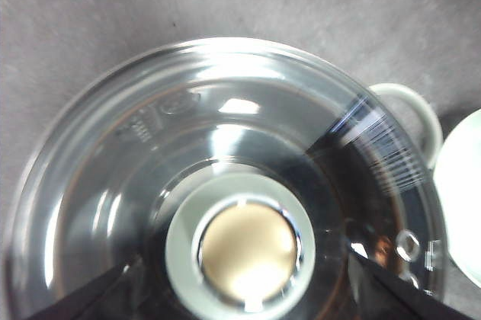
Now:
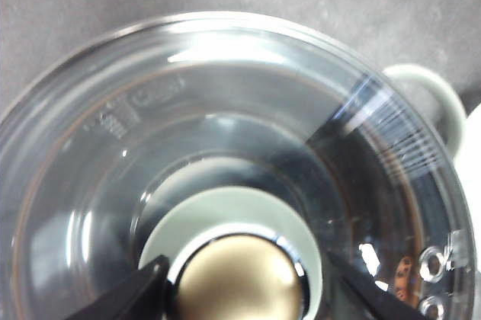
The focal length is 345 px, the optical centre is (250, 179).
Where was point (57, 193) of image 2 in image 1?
[93, 184]
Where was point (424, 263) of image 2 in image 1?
[401, 244]
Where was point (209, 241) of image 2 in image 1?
[227, 207]
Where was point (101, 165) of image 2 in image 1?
[128, 164]
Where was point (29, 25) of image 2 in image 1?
[63, 47]
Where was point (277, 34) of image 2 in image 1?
[280, 56]
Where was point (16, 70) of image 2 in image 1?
[50, 85]
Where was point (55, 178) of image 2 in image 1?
[93, 171]
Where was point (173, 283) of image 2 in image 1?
[199, 238]
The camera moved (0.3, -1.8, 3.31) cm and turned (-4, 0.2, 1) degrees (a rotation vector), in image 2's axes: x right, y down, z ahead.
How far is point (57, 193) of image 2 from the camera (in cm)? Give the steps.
In image 1: (93, 184)
Lens distortion: small
Corrected for the turn = (93, 184) rotated by (4, -0.2, -1) degrees = (91, 163)
Disparity in x = 91 − 57 = 34 px
Pixels from centre = 91 − 250 = -159 px
Depth = (focal length × move right − pixels from centre × move ahead) / disparity = (345 × 0.3 − (-159) × 3.31) / 34 = (103.5 − (-526.29)) / 34 = 629.79 / 34 = 18.5 cm
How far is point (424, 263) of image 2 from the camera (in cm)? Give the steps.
In image 1: (401, 244)
Lens distortion: small
Corrected for the turn = (401, 244) rotated by (4, -0.2, -1) degrees = (399, 217)
Disparity in y = 217 − 263 = -46 px
Pixels from centre = 217 − 179 = 38 px
Depth = (focal length × move down − pixels from centre × move ahead) / disparity = (345 × (-1.8) − 38 × 3.31) / (-46) = (-621 − 125.78) / (-46) = -746.78 / (-46) = 16.2 cm
